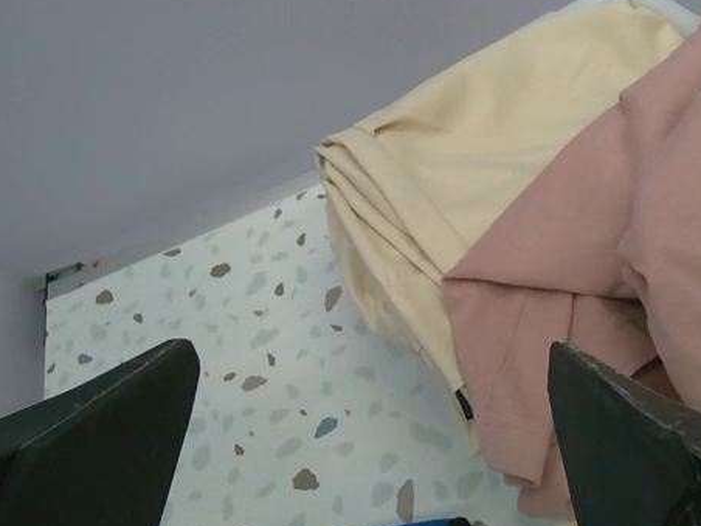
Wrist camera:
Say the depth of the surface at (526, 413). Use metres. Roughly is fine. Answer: ~0.24 meters
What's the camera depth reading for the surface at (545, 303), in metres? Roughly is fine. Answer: ~0.27 meters
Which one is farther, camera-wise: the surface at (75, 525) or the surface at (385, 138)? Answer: The surface at (385, 138)
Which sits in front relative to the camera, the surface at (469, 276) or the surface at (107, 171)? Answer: The surface at (469, 276)
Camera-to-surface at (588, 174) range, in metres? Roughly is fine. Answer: ~0.29 meters
